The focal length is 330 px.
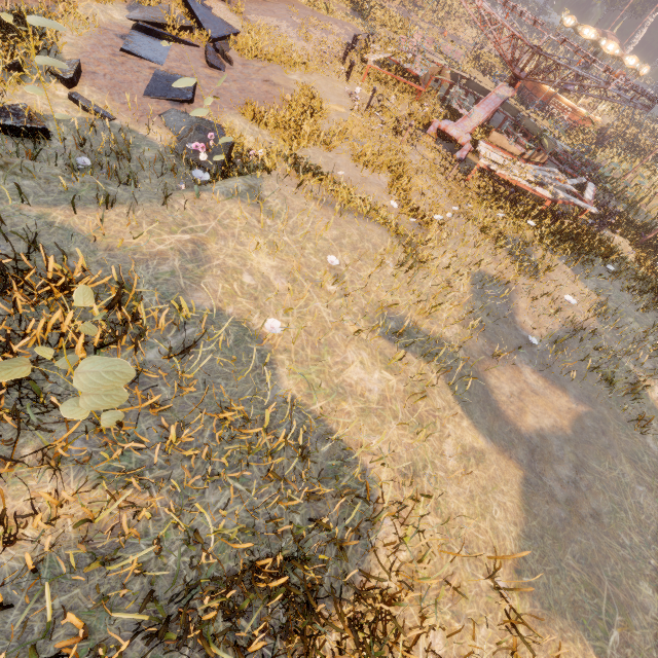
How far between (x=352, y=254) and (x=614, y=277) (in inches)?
366

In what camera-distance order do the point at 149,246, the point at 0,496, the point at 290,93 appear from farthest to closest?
the point at 290,93 > the point at 149,246 > the point at 0,496

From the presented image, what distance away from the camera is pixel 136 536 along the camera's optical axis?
8.64 ft

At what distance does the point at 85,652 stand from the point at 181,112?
9049 millimetres

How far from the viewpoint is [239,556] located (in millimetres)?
2816

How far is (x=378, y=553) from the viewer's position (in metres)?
3.27

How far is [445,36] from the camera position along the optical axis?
111ft

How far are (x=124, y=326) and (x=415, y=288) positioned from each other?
492 cm

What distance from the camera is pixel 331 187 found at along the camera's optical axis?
23.4 ft

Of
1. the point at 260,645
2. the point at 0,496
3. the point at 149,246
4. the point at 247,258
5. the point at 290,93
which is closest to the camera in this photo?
the point at 260,645

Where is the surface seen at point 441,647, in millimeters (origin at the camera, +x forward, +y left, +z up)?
(3004, -1028, -2905)

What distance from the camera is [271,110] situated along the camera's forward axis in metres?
8.87

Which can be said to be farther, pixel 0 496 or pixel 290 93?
pixel 290 93

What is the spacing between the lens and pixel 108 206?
4.30 m

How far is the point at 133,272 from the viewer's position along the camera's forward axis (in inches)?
153

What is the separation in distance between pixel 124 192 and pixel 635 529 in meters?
8.79

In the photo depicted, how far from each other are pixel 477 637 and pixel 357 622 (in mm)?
1281

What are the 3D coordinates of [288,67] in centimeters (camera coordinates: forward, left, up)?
(1121, 138, 892)

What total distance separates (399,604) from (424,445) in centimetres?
177

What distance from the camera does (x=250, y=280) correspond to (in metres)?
4.56

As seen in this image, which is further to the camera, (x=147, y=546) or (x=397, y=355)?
(x=397, y=355)

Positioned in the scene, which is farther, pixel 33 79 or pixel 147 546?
pixel 33 79

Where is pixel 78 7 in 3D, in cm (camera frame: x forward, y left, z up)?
(898, 684, 877)
